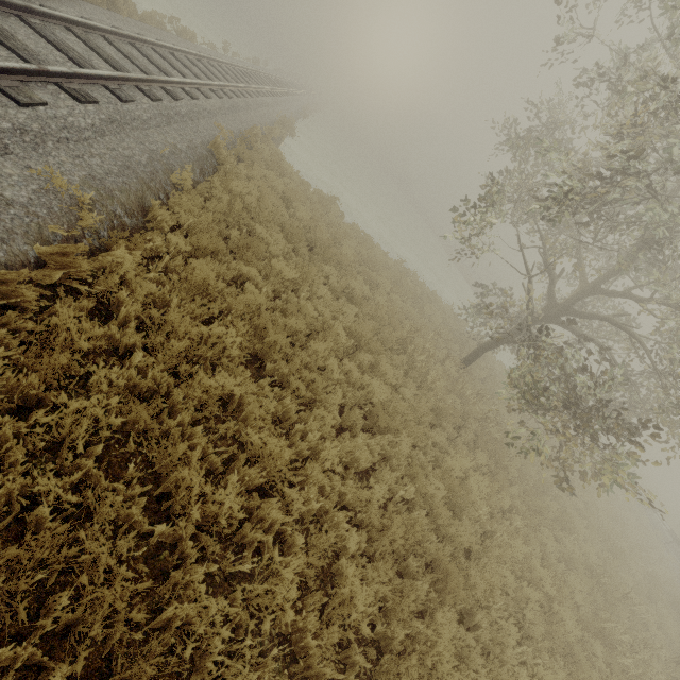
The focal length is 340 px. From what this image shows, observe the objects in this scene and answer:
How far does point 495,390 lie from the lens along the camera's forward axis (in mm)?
15453

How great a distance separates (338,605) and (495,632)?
341cm

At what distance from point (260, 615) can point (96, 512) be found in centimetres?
179

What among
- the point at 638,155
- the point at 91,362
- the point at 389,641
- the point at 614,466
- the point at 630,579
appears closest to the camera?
the point at 91,362

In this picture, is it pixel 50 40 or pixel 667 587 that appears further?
pixel 667 587

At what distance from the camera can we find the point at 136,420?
3.66 m

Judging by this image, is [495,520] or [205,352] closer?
[205,352]

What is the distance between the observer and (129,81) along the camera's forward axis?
306 inches

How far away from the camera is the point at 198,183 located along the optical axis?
8289mm

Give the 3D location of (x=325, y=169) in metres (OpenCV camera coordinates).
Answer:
(-1.10, -13.04, 26.00)

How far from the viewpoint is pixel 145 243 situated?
570cm

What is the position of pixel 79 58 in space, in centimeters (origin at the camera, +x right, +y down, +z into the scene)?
(-527, -568, 687)

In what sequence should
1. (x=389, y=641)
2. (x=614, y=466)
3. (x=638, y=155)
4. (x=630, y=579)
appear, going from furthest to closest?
(x=630, y=579) > (x=614, y=466) > (x=638, y=155) > (x=389, y=641)

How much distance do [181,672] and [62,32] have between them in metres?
11.3

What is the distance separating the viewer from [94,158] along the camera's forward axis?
5504 millimetres

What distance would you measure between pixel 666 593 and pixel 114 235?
22145 mm

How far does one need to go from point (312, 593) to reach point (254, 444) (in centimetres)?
180

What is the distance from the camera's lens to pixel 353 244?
1392 centimetres

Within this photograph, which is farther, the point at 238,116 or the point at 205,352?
the point at 238,116

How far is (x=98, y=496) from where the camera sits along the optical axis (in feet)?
10.6

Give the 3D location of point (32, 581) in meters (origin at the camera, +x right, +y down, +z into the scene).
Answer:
(-2.26, 1.78, 2.50)

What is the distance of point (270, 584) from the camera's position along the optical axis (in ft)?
11.2
